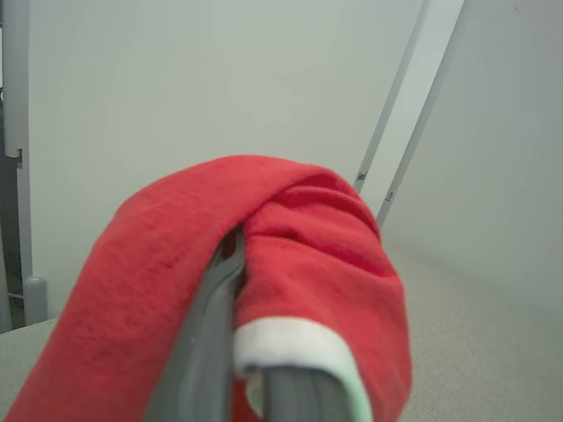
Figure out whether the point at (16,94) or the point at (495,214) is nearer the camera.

the point at (16,94)

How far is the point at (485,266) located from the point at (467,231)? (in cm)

11.0 cm

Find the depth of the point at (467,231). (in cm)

89.5 cm

